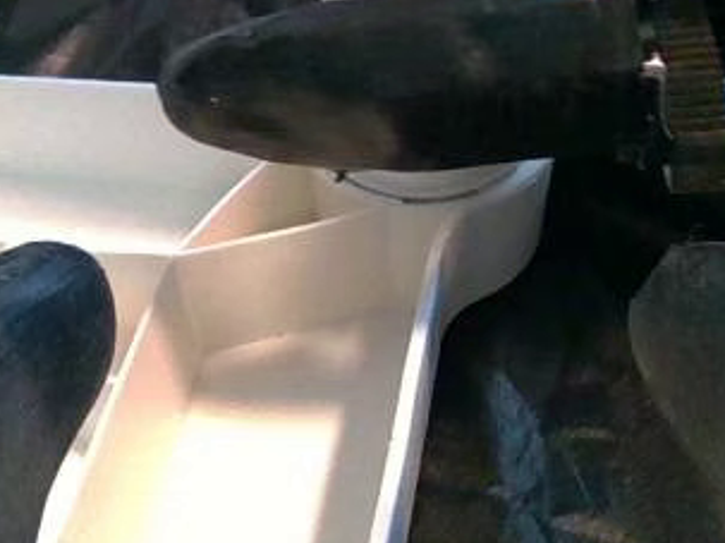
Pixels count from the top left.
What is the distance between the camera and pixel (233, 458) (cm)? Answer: about 17.2 cm
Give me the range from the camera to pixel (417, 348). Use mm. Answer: about 165 mm
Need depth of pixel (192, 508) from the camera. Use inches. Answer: about 6.6 in
